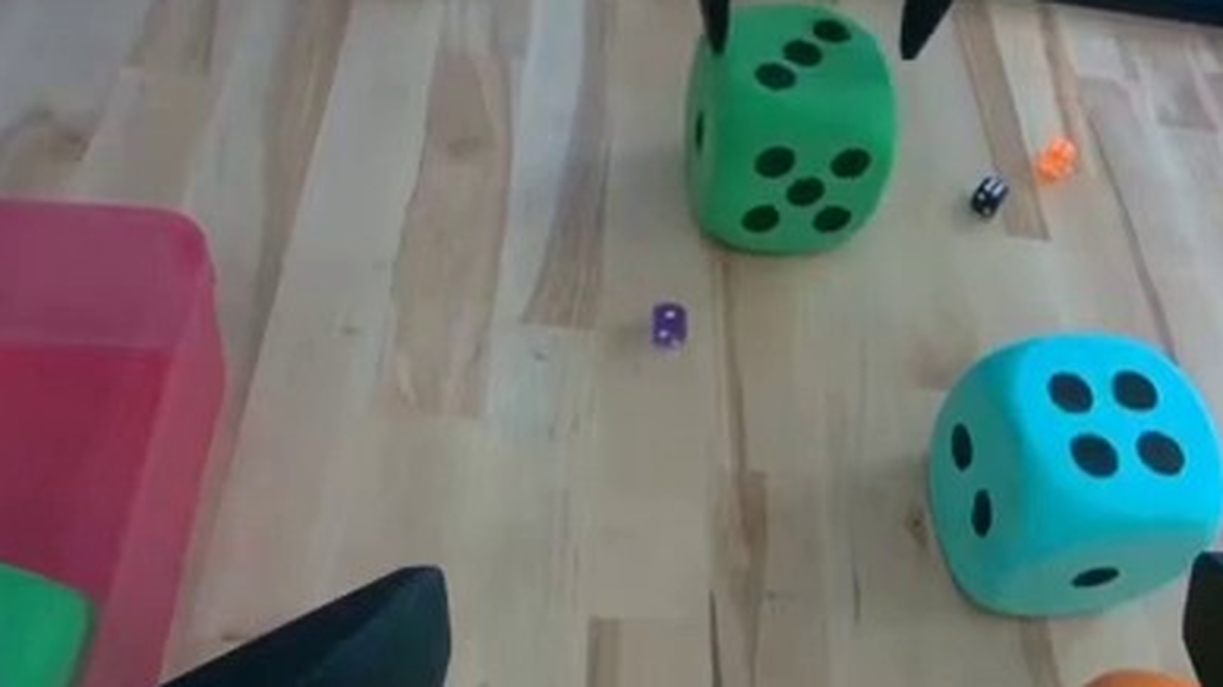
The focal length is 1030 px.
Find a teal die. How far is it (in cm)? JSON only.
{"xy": [1076, 467], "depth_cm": 33.8}
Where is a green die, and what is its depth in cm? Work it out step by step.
Pixel: (789, 99)
Opposite edges: (789, 4), (789, 253)
Span in the image = 253 - 4 = 249 px
Actual span ≈ 10.4 cm
Depth = focal length × actual span / span in the image = 1030 × 10.4 / 249 = 43.0 cm
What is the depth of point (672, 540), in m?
0.39
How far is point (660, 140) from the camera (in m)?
0.50
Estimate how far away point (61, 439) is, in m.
0.36
